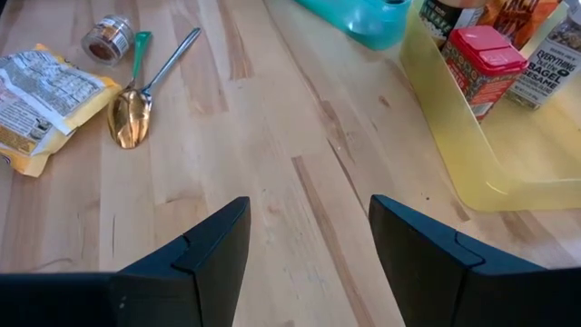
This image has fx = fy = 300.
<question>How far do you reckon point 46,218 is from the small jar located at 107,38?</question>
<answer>Point 46,218 and the small jar located at 107,38 are 21.1 centimetres apart.</answer>
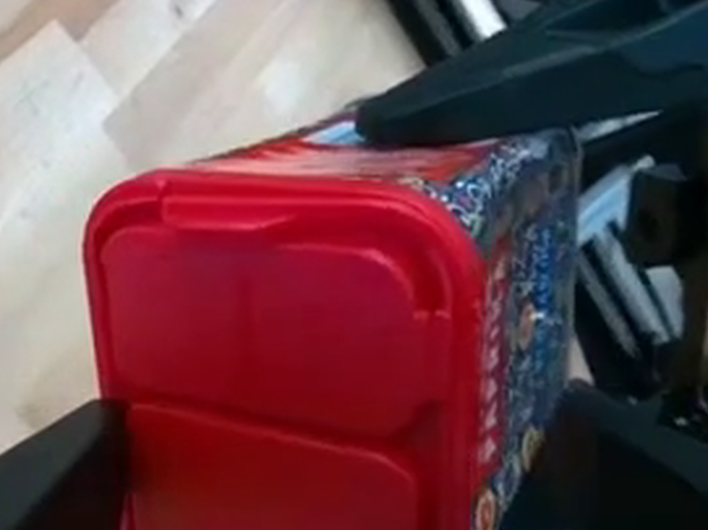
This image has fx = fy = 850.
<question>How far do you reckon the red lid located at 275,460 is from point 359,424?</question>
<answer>The red lid located at 275,460 and point 359,424 are 1.1 centimetres apart.</answer>
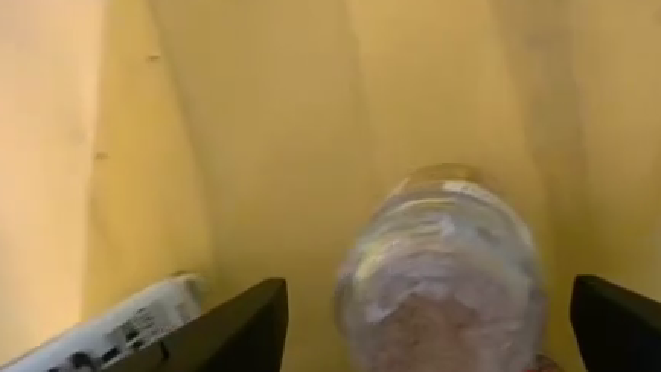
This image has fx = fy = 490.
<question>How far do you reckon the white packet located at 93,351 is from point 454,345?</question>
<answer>The white packet located at 93,351 and point 454,345 are 7.8 centimetres apart.</answer>
